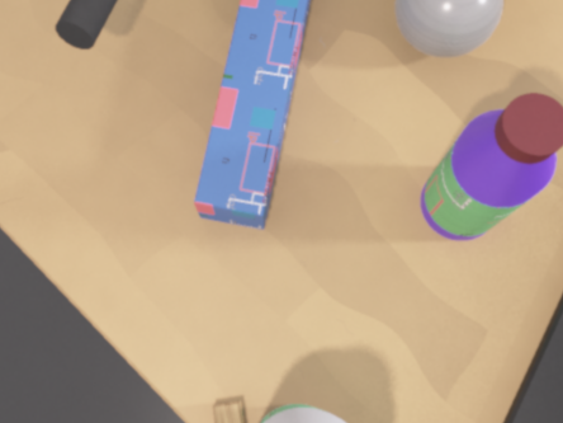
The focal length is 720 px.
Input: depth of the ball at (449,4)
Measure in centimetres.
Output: 43.3 cm
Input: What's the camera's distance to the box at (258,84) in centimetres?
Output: 44.3 cm
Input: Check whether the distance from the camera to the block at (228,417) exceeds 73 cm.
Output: no
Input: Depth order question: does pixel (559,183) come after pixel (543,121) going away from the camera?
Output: yes
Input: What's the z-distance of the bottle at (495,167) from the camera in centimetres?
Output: 35.1 cm
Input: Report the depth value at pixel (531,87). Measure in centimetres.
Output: 48.7 cm
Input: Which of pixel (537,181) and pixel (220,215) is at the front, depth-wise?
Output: pixel (537,181)
